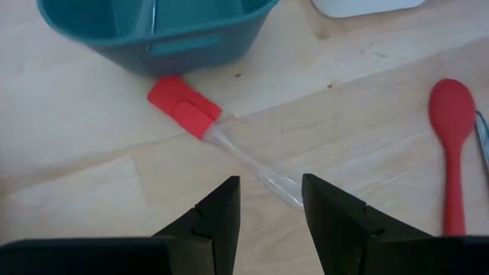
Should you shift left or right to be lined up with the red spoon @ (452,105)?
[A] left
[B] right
[B]
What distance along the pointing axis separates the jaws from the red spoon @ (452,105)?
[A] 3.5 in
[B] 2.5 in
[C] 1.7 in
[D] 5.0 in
[D]
